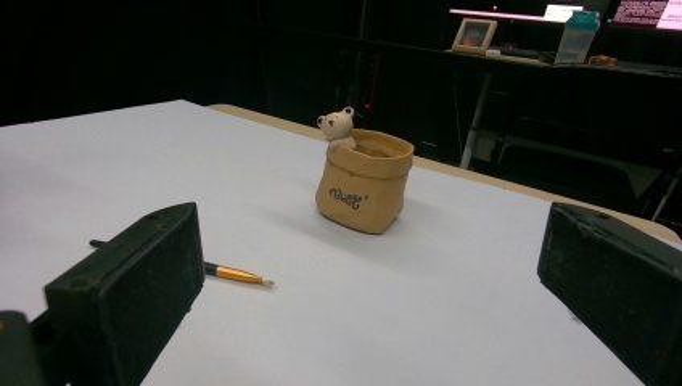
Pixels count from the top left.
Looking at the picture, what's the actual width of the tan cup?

7.1 cm

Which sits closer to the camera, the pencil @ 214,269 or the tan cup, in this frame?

the pencil

